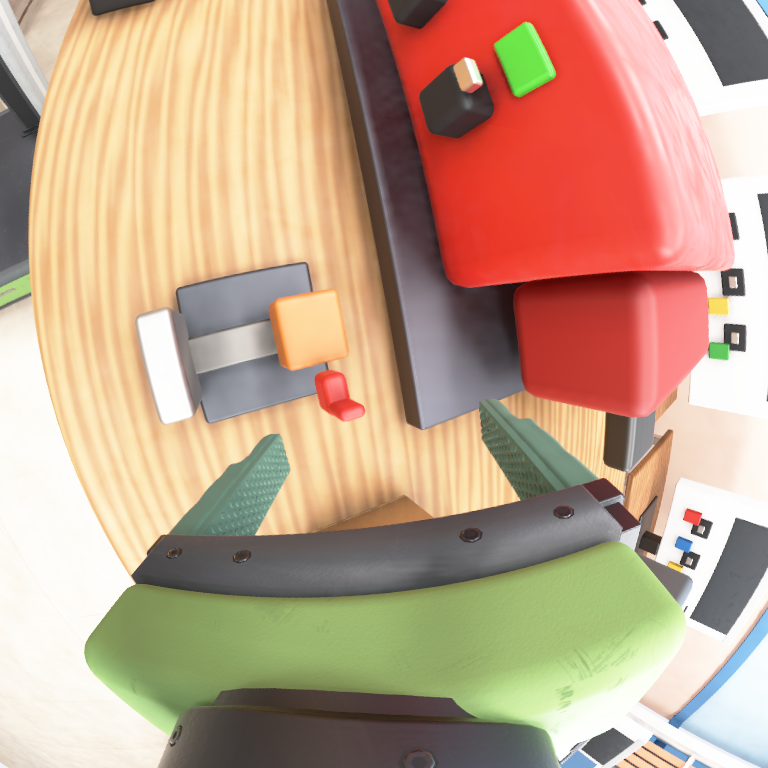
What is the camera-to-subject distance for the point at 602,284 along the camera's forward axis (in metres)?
0.20

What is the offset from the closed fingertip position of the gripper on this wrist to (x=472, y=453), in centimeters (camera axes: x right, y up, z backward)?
(10.3, -5.0, -19.1)

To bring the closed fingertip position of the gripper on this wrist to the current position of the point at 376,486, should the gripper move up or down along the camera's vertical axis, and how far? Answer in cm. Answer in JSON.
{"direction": "down", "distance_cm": 7.1}

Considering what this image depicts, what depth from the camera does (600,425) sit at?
1.676ft

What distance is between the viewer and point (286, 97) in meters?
0.23

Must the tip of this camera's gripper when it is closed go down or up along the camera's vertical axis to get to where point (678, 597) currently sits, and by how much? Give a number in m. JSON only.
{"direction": "down", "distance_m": 0.316}

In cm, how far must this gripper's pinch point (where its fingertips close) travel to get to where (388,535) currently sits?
11.6

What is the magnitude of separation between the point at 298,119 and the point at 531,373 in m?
0.32

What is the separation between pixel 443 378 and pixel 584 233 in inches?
7.15

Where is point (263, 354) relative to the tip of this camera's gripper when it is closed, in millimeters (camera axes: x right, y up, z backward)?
(-88, 52, -59)

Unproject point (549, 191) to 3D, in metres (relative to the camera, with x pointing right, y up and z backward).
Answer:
(0.098, 0.114, -0.161)

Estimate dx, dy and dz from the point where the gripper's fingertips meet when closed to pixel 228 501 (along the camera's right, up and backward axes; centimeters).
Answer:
(-5.8, -1.5, 6.9)

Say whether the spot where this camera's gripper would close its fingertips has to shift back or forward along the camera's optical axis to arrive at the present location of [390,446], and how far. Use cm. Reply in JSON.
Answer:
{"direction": "forward", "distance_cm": 14.2}

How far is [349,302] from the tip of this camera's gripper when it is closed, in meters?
0.15

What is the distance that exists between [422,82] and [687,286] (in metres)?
0.30

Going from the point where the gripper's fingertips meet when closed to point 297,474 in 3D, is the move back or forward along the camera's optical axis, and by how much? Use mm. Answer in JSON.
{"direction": "forward", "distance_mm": 104}

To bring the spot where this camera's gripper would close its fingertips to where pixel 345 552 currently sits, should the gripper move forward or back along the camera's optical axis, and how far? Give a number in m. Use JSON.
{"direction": "back", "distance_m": 0.119}

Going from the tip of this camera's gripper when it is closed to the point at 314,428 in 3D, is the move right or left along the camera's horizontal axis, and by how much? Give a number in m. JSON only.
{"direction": "left", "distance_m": 0.059}

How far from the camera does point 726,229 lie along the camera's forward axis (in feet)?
0.65

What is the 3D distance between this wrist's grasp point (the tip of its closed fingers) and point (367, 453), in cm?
13.8
